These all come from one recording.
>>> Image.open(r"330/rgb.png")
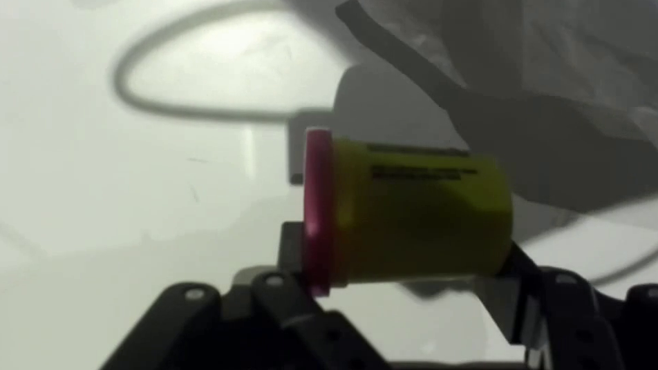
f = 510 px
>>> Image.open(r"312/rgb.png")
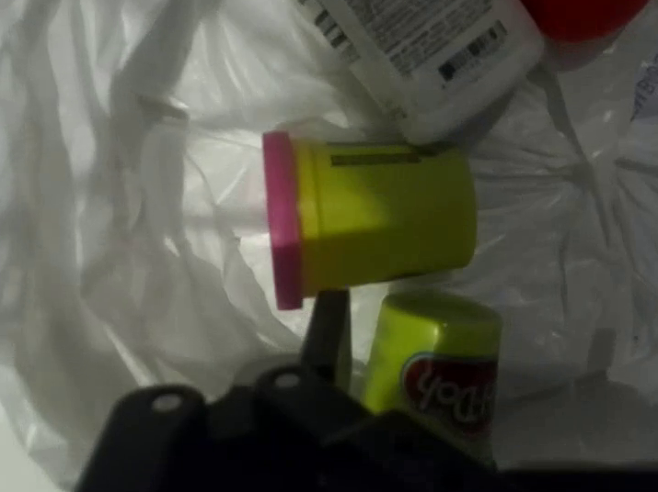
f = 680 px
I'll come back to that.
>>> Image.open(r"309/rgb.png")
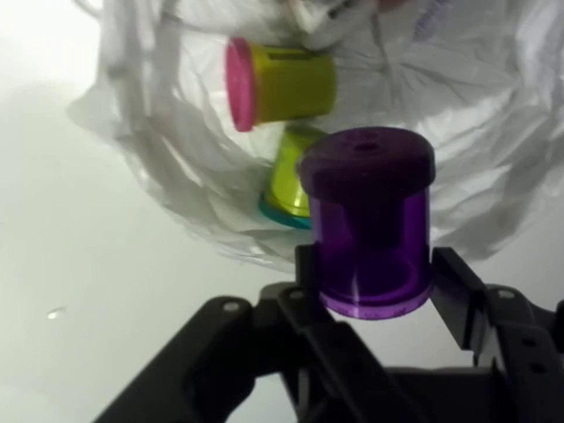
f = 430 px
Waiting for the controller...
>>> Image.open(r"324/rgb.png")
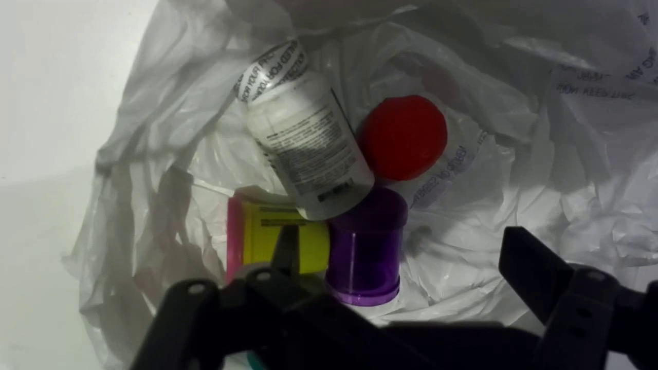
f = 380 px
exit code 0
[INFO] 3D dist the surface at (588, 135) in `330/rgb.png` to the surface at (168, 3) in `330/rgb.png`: 183 millimeters
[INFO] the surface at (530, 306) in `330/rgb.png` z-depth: 134 millimeters
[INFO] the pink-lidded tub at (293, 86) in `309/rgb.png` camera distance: 230 millimeters
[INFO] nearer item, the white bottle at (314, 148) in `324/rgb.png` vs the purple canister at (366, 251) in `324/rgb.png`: The white bottle
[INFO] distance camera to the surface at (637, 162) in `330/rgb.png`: 228 millimeters
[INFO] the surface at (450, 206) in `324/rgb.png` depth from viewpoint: 239 millimeters
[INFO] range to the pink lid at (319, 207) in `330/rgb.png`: 130 millimeters
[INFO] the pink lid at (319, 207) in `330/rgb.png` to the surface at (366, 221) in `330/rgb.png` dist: 12 millimeters
